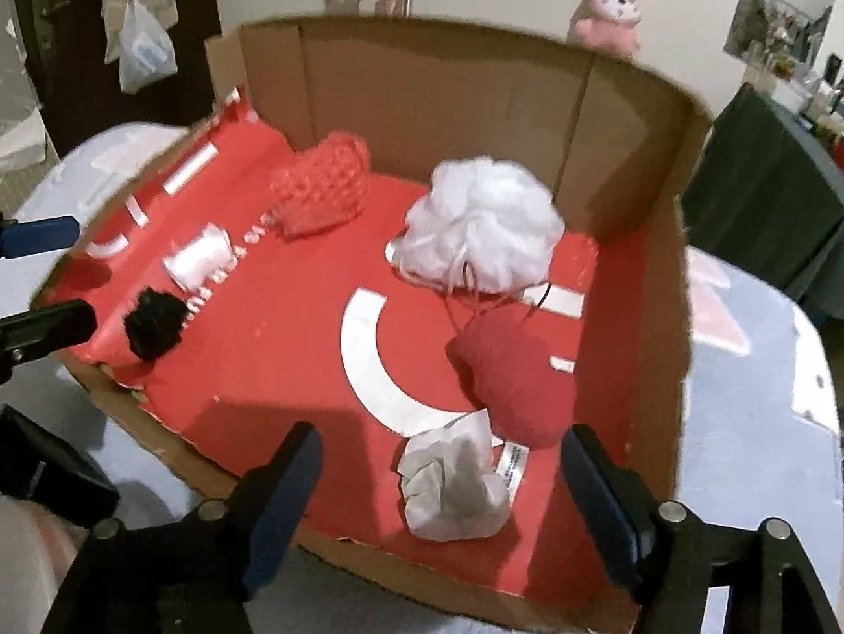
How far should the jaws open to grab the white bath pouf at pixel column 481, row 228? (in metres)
0.09 m.
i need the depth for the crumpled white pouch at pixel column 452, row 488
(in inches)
7 in.
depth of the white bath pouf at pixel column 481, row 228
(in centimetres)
21 cm.
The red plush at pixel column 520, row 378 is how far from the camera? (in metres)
0.18 m.
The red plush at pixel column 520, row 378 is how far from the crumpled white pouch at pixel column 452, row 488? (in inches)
2 in.
